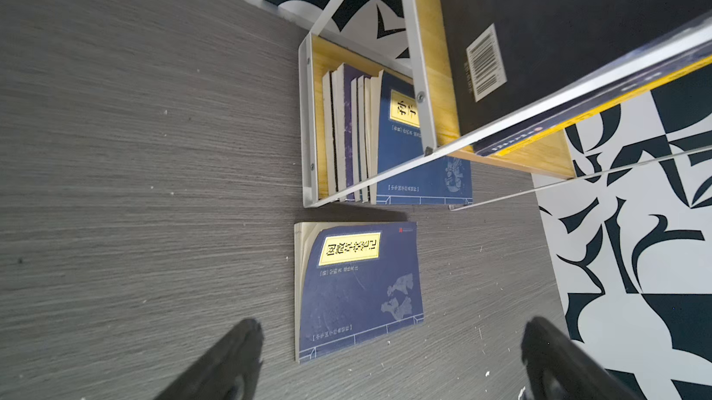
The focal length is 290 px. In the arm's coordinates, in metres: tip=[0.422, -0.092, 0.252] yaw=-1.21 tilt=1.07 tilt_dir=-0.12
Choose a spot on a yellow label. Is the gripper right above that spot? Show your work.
Yellow label: at (355, 247)
Where the gripper would land: (215, 322)
Error right in the image: about 0.130 m
Error up in the image: about 0.072 m
Image right, in the arm's axes = (cos(yaw), sin(yaw)) = (cos(-1.21), sin(-1.21)) = (0.353, -0.936)
Image up, in the arm's axes = (-sin(yaw), cos(yaw)) = (0.936, 0.353)
Move = error right * image right + error up * image up = 0.130 * (0.353, -0.936) + 0.072 * (0.936, 0.353) = (0.113, -0.096) m
Target = tip + move = (0.422, -0.092) + (0.113, -0.096) = (0.535, -0.188) m
Distance to move = sqrt(0.113^2 + (-0.096)^2) = 0.148 m
Lined up (within 0.02 m)? 0.148 >= 0.02, so no
